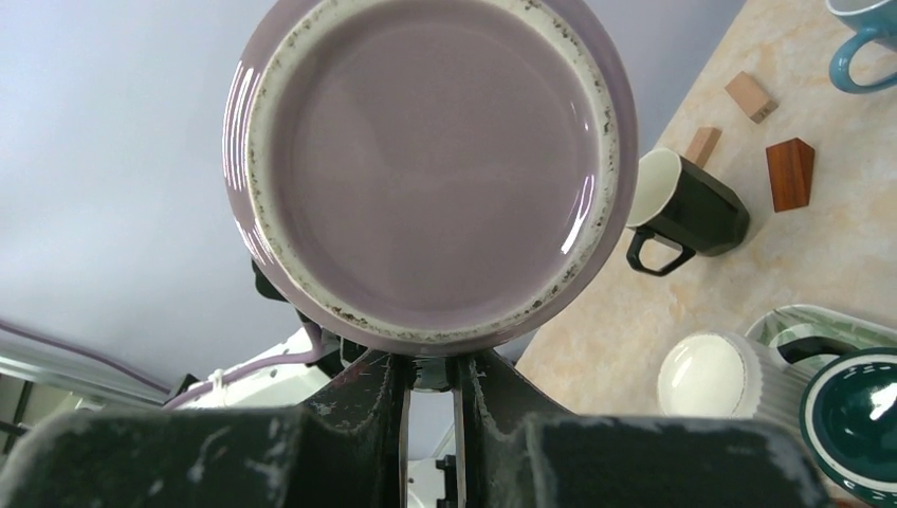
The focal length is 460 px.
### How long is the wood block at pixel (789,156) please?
63 mm

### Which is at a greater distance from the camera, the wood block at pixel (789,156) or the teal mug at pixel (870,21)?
the wood block

